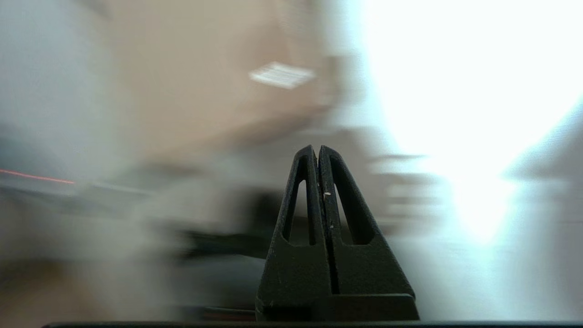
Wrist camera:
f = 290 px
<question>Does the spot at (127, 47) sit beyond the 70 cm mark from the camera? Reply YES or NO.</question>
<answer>NO.</answer>
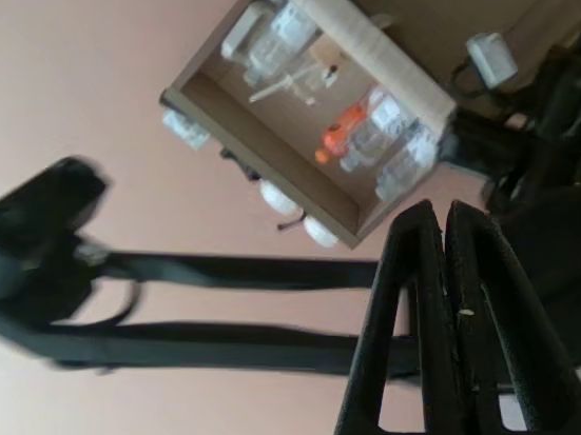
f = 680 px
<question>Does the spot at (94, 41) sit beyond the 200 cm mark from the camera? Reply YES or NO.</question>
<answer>NO.</answer>
